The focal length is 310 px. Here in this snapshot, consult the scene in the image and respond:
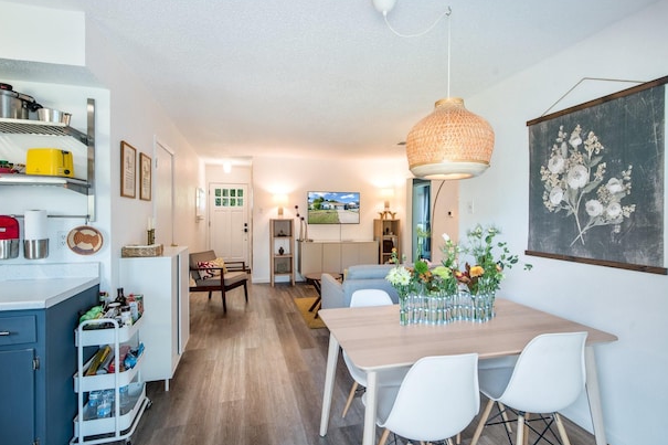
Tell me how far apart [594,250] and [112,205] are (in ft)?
10.0

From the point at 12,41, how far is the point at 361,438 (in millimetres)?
2981

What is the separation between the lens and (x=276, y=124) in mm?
3806

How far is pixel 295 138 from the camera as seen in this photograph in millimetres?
4513

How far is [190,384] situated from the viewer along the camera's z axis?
241 cm

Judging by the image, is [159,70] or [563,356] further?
[159,70]

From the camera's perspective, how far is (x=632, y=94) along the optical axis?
171 cm

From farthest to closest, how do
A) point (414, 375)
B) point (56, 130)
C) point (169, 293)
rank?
1. point (169, 293)
2. point (56, 130)
3. point (414, 375)

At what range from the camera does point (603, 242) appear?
1.86 meters

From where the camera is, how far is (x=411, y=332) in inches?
64.4

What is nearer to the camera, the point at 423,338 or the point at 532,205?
the point at 423,338

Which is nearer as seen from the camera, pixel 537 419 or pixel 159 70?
pixel 537 419

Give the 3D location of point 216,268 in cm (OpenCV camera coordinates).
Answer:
(-159, 62, 421)

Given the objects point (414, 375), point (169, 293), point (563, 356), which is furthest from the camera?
point (169, 293)

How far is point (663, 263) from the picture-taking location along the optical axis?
1.61m

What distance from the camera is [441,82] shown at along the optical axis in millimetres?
2632

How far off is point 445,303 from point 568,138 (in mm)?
1355

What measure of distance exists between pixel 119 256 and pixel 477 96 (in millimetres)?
3266

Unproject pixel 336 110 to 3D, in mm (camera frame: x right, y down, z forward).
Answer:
(20, -1197, 3341)

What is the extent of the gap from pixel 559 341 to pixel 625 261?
79 centimetres

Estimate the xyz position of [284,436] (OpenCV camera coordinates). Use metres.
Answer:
(-0.30, 1.28, 1.87)

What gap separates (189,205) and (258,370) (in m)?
3.11

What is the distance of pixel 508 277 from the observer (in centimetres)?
255
